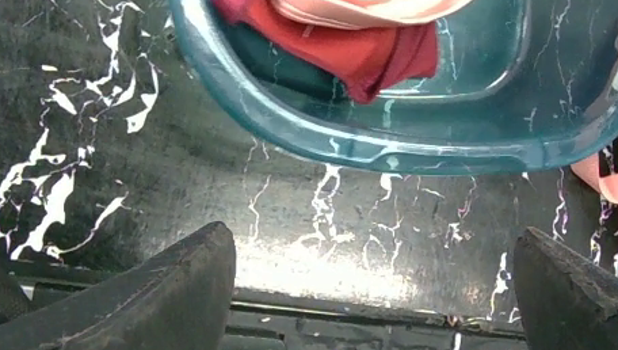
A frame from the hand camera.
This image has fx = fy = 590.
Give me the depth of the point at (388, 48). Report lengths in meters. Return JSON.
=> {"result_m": 0.294}
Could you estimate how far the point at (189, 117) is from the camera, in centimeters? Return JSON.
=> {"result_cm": 30.8}
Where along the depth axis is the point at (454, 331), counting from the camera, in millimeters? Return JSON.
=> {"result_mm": 364}
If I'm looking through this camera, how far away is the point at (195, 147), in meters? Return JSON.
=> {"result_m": 0.310}
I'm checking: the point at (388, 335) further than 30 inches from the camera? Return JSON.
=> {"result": false}
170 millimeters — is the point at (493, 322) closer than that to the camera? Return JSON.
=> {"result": false}
